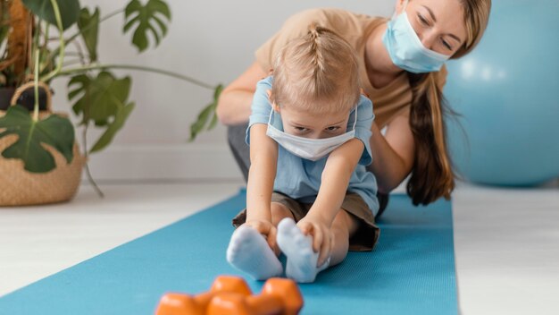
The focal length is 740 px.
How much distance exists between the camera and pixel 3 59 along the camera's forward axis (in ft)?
7.94

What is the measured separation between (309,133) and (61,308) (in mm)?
522

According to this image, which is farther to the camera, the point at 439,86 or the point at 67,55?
the point at 67,55

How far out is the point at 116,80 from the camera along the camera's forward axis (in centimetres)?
260

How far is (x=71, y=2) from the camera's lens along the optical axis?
223 centimetres

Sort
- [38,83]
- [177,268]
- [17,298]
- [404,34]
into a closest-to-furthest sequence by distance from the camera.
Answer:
[17,298] → [177,268] → [404,34] → [38,83]

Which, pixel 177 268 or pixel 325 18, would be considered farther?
pixel 325 18

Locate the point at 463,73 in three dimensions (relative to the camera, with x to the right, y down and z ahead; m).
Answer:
(0.62, -0.28, 2.48)

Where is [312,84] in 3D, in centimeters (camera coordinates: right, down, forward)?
(5, -12, 122)

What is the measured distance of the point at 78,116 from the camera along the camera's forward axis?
2809 millimetres

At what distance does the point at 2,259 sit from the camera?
4.72 feet

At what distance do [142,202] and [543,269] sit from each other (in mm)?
1404

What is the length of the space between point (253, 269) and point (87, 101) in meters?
1.64

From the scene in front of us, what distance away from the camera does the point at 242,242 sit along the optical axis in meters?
1.04

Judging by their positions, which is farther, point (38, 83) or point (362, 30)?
point (38, 83)

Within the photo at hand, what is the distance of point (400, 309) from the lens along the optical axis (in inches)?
40.1

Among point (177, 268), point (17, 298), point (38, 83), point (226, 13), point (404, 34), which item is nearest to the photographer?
point (17, 298)

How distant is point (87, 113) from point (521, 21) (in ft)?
4.95

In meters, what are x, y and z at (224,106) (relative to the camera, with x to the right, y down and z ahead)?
(-0.15, -0.14, 1.96)

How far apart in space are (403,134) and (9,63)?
1.31m

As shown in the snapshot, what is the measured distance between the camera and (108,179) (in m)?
3.14

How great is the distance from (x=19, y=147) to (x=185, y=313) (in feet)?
4.44

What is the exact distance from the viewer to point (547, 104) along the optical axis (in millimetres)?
2410
